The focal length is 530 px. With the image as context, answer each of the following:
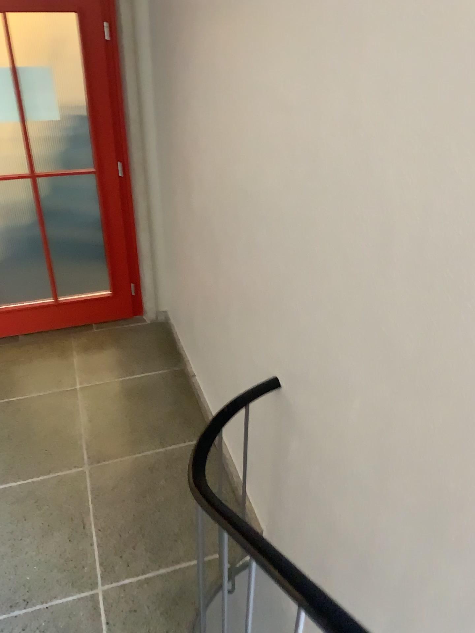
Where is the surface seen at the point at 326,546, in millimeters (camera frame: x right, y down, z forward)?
(266, 699, 1592)

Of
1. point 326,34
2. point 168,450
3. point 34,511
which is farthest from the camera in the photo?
point 168,450

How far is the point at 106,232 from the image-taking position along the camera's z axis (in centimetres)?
354

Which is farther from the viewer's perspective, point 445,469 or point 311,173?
point 311,173

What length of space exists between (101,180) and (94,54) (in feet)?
2.37

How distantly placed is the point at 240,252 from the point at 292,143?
0.63m

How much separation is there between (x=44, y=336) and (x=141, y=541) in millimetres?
1860

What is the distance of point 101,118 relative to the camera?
3.16m

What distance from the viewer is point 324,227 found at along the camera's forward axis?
1.31 metres

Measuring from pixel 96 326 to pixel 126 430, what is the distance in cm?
113

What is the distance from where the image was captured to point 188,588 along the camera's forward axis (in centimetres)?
215

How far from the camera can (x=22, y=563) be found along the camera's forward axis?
220 centimetres

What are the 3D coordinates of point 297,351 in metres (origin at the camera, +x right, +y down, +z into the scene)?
(0.18, 0.11, 1.60)

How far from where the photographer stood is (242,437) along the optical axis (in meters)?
2.08

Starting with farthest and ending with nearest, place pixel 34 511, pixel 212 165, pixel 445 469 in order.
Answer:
pixel 34 511
pixel 212 165
pixel 445 469

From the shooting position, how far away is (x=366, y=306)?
1.18m

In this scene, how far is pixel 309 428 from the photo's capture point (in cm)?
159

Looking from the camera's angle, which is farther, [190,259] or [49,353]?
[49,353]

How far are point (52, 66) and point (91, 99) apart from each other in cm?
26

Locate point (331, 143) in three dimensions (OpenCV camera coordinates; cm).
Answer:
(21, -39, 121)

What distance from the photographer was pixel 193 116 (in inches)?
93.7

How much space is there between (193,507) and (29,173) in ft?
7.25

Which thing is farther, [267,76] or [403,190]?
[267,76]
